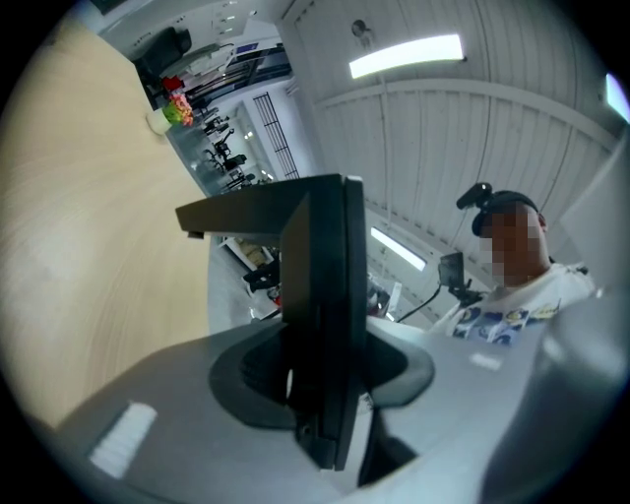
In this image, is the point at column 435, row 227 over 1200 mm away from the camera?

yes

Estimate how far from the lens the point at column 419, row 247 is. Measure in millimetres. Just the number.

2182

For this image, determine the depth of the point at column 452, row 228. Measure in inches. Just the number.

59.7

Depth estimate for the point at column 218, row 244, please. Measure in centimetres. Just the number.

230.7

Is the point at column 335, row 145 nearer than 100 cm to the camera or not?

no

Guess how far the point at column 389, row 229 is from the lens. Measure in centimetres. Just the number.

253.1

